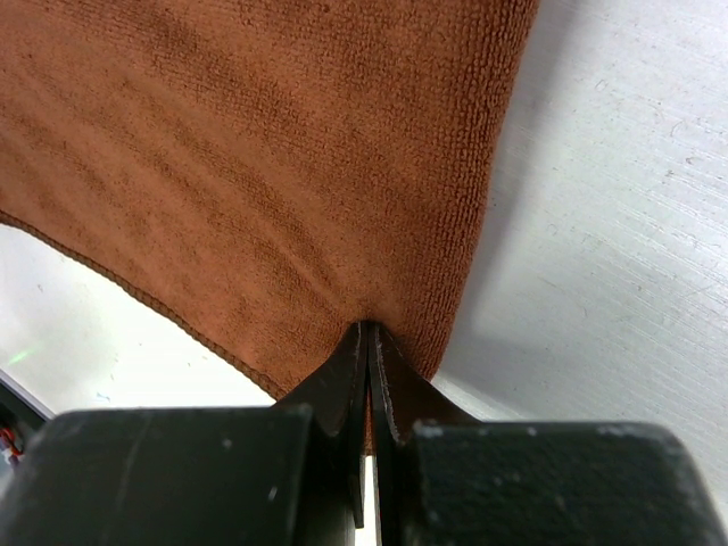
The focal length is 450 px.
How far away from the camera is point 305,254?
0.140 meters

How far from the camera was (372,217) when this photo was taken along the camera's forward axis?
0.399 feet

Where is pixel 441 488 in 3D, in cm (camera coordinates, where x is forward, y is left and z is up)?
(3.1, -0.5, -1.4)

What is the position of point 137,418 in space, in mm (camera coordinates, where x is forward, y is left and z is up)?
(34, 18, -11)

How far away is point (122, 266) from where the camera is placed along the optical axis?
0.643ft

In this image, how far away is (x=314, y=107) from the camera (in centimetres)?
11.5

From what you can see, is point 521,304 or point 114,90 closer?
point 521,304

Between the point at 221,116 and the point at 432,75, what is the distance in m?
0.066

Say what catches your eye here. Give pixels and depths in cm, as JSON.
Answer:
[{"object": "cloth", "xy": [262, 172], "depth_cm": 13.4}]

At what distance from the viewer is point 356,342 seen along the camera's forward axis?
12.2 cm

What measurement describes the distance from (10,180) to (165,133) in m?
0.117

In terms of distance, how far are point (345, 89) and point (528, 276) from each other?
68mm

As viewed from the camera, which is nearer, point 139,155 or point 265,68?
point 265,68

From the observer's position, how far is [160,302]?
0.638ft

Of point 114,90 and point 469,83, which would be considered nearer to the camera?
point 469,83

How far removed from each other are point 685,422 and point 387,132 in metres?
0.109

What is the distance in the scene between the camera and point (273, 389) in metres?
0.180

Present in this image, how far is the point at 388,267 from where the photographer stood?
0.413 ft
